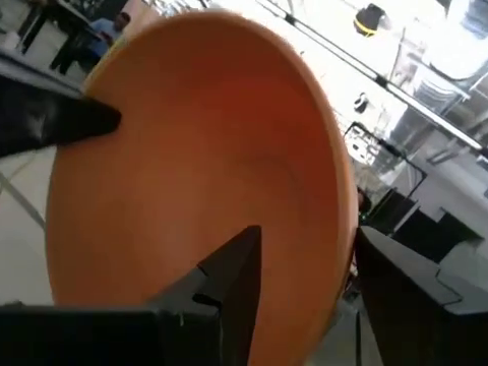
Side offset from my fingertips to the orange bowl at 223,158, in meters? About 0.037 meters to the left.
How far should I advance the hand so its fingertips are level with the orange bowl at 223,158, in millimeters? I'd say 73 millimeters.
